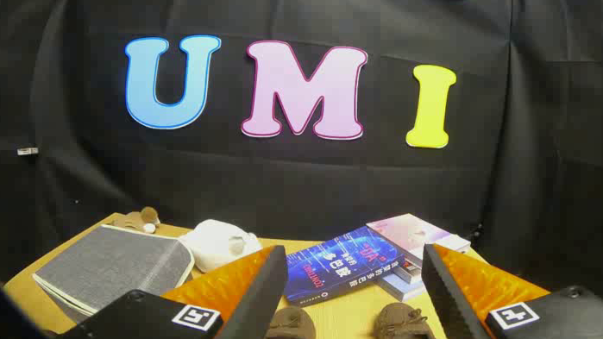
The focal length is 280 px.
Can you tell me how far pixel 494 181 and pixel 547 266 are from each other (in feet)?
1.497

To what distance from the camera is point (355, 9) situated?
28.41 inches

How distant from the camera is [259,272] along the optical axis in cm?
12.2

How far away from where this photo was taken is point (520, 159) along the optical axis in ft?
2.614

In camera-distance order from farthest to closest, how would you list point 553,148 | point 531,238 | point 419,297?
1. point 531,238
2. point 553,148
3. point 419,297

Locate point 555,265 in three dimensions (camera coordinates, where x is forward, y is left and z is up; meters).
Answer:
(0.634, -0.839, -0.440)

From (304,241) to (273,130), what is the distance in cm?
38.3

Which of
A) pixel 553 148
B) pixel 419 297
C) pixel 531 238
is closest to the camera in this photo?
pixel 419 297

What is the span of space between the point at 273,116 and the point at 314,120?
0.122 metres

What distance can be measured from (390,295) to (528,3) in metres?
1.218

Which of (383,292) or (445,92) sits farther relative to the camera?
(445,92)

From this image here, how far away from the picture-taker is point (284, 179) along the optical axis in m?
0.853

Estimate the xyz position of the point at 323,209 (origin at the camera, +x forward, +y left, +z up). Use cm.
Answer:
(88.2, -6.4, -14.4)

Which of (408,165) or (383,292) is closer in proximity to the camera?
(383,292)

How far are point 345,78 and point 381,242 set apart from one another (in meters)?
0.531

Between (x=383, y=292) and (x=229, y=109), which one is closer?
(x=383, y=292)

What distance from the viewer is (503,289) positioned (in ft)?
0.263

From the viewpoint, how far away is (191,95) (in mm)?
777

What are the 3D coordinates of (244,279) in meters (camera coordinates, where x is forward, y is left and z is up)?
(0.115, 0.027, -0.056)

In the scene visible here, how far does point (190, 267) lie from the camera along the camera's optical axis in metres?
0.444

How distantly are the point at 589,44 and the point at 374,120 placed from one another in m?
0.811

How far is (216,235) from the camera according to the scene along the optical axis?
23.88 inches

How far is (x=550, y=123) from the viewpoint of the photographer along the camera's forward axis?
2.176ft
